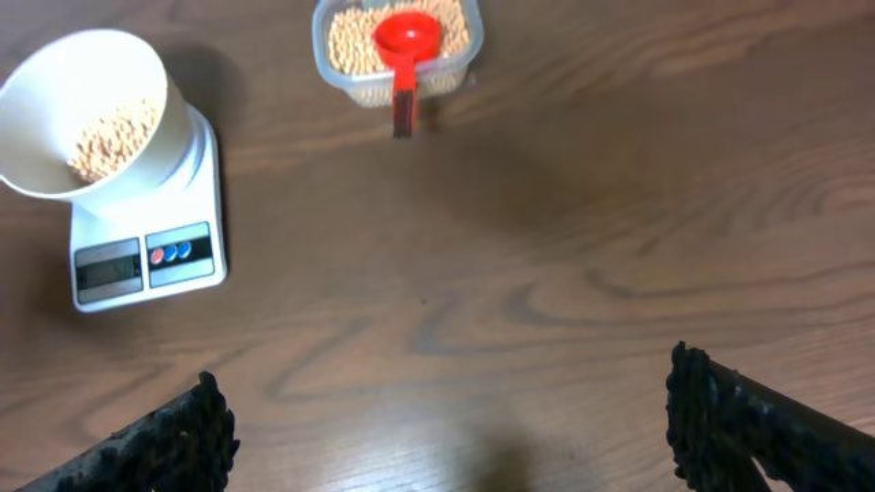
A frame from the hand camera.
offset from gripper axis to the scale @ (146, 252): left: 11.2 inches, then down: 4.6 inches
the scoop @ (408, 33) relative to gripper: left: 1.1 inches, then up: 3.1 inches, then forward: 15.7 inches
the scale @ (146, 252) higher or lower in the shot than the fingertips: higher
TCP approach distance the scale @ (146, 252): 12.5 inches
